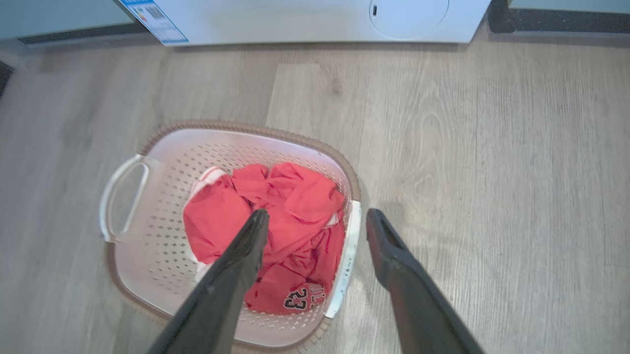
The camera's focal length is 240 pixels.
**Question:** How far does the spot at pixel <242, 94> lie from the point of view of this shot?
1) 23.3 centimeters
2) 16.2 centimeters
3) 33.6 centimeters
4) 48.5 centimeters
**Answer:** 4

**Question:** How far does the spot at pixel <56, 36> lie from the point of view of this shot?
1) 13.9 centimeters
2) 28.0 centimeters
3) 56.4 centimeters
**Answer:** 3

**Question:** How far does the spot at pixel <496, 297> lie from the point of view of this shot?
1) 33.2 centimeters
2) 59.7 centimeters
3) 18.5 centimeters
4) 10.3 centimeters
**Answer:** 1

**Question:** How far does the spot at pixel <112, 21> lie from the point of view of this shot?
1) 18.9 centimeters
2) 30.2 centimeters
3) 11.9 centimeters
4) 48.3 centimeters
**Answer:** 4

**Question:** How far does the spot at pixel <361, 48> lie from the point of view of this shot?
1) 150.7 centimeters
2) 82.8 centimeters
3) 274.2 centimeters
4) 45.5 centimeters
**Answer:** 4

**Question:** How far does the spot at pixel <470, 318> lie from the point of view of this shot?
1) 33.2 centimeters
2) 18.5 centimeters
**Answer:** 1

